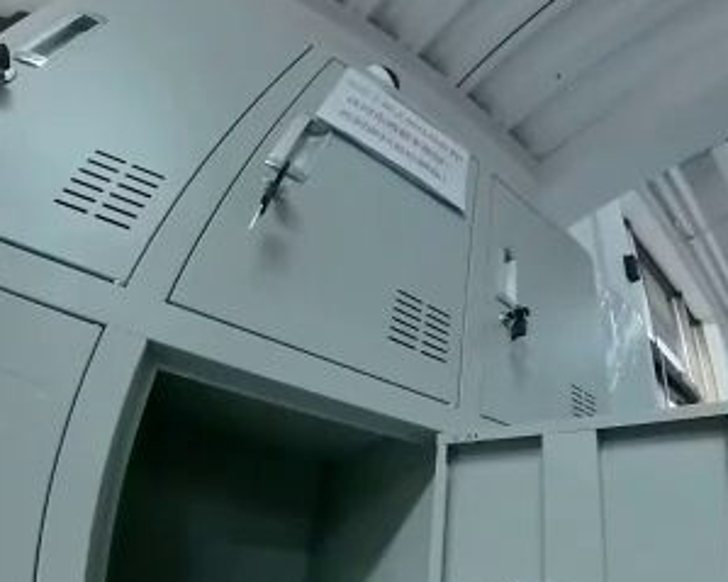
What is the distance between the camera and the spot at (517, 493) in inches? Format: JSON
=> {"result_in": 9.5}
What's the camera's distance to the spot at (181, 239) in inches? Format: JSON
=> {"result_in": 11.9}
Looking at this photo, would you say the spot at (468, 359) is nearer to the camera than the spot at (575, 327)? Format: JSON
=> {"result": true}
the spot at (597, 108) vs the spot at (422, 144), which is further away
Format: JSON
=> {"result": "spot at (597, 108)"}
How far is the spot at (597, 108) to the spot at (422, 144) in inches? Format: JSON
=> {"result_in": 54.0}
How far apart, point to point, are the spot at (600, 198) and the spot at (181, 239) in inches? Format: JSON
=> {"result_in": 64.4}
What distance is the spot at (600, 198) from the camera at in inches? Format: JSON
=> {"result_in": 56.3}
